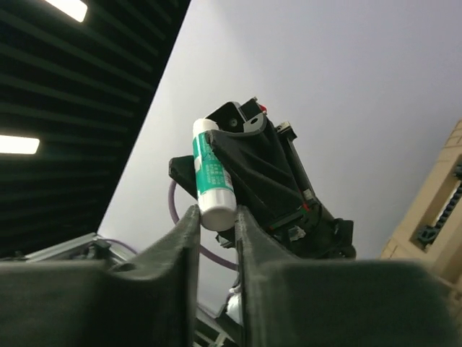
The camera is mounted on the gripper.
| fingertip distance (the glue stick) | 15 millimetres |
